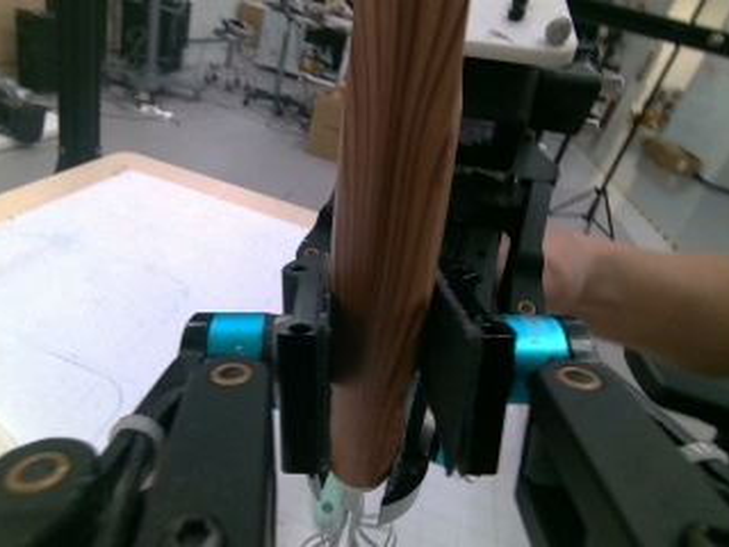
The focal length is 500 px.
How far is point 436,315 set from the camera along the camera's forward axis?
92 mm

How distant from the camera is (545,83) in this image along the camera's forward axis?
0.142m

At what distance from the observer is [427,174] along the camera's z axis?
0.260 feet

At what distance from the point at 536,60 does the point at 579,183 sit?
4.477m

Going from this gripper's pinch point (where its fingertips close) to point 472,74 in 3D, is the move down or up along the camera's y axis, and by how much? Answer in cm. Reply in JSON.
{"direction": "up", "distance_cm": 6.2}

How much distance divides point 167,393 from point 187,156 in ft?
8.693

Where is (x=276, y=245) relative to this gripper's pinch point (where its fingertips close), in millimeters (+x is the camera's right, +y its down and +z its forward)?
(-100, -39, 439)

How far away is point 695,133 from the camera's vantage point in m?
5.409

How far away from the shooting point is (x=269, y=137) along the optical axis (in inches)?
122.53

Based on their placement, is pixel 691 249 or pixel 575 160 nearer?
pixel 691 249

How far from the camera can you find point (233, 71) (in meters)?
4.246

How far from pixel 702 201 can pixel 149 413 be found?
19.412ft

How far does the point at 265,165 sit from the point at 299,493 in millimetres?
2514

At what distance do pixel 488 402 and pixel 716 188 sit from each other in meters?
6.295

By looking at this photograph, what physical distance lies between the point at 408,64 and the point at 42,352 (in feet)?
1.152

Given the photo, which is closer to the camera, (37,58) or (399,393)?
(399,393)

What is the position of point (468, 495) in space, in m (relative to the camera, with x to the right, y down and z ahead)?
(0.067, 0.146, 0.329)

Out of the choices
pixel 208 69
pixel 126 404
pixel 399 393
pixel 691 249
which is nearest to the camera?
pixel 399 393

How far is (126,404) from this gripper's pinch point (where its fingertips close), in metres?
0.261

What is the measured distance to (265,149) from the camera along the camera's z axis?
2.905 meters

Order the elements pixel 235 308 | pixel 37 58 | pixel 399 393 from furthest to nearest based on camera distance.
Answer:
1. pixel 37 58
2. pixel 235 308
3. pixel 399 393

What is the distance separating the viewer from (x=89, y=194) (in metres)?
0.533

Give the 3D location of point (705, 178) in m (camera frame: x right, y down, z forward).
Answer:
(3.463, -0.967, 5.301)

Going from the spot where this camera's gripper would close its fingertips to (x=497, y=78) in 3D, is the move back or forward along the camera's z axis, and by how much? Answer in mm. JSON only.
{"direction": "forward", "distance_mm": 22}

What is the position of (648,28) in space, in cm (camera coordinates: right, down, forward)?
(53.2, -46.2, 96.9)

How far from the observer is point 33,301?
362 millimetres
